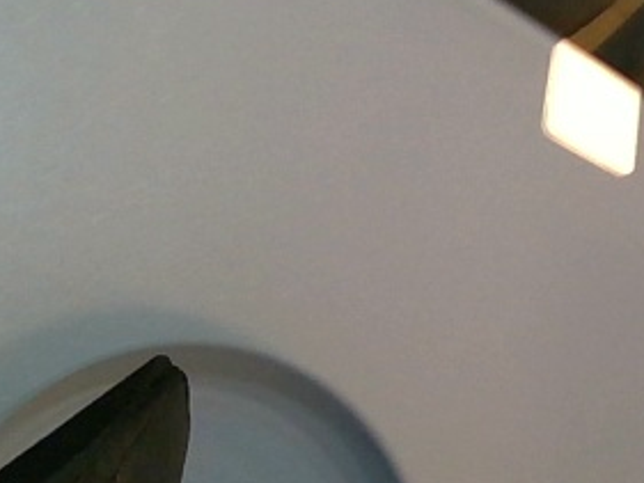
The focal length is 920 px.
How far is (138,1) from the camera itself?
46.4 cm

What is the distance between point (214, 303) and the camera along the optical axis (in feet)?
1.37

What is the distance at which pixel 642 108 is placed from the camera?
64.4 centimetres

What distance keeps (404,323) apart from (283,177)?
9.6 cm

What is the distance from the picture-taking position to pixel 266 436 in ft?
1.31

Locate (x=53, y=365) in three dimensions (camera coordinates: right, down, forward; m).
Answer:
(-0.100, 0.047, 0.371)

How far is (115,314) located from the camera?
39.3cm

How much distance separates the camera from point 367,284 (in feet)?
1.52

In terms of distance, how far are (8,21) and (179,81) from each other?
0.08 metres

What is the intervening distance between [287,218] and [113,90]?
0.326ft

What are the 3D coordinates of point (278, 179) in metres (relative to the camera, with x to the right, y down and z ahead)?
(-0.020, -0.031, 0.463)

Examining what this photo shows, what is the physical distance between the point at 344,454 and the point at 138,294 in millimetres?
114

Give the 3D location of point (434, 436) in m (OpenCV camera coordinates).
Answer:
(0.055, 0.095, 0.447)

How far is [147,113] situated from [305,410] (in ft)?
0.51

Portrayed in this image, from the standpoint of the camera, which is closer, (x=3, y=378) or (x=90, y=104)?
(x=3, y=378)

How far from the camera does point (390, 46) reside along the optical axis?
54.0 cm

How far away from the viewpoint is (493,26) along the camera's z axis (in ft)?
1.95

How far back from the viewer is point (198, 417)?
38.6cm

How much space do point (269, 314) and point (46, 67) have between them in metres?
0.15
